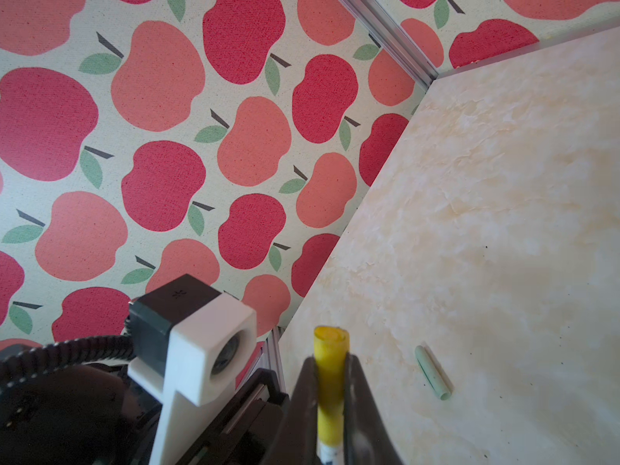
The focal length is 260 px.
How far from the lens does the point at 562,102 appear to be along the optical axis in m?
0.290

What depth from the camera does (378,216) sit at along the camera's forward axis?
0.532 meters

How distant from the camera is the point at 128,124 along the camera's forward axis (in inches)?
20.63

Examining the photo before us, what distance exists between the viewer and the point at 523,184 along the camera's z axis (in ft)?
0.964

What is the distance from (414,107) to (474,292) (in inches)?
20.48

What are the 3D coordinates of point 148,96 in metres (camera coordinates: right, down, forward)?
(-0.309, -0.247, 0.518)

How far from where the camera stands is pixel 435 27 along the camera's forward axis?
1.614 feet

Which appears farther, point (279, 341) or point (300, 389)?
point (279, 341)

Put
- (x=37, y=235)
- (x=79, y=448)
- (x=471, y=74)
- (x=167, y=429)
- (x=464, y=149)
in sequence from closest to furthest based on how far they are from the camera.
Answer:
1. (x=167, y=429)
2. (x=79, y=448)
3. (x=464, y=149)
4. (x=471, y=74)
5. (x=37, y=235)

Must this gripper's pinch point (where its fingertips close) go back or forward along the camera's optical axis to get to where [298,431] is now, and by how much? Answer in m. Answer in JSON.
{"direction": "back", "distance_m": 0.033}

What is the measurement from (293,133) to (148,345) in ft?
1.795

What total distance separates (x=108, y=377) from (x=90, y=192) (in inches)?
19.68

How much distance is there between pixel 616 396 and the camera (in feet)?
0.573

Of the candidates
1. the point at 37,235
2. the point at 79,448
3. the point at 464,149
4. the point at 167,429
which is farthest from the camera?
the point at 37,235

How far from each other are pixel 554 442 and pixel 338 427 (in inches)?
8.80

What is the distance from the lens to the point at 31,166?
0.513m

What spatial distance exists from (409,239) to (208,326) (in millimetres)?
377

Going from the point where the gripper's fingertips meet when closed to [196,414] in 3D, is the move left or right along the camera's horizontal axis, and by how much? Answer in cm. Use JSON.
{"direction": "left", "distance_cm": 6.2}

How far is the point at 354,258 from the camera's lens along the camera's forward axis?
542 millimetres

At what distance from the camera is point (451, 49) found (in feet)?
1.678

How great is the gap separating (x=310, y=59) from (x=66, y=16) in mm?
426

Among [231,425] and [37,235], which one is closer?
[231,425]

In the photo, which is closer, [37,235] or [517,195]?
[517,195]

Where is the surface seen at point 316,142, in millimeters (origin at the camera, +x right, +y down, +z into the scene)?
(19, -203, 618)

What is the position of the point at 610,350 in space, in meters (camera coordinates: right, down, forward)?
(0.230, 0.085, 0.185)

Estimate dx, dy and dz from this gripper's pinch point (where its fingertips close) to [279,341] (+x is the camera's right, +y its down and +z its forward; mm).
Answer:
(-80, 209, 577)

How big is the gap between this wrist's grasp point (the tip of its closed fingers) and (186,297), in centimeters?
7.2
